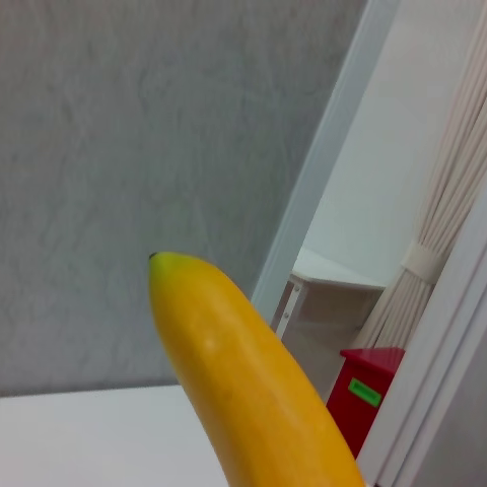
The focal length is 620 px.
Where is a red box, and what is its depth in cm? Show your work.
Pixel: (368, 369)
Edge pixels: (336, 383), (379, 403)
Apparent size = √((379 − 336)² + (403 − 383)²) = 47 px
Physical size ≈ 11.8 cm
Distance = focal length × physical size / apparent size = 620 × 11.8 / 47 = 155.7 cm
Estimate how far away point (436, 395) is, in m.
1.388
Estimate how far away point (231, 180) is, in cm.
72.9
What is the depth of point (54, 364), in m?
0.691
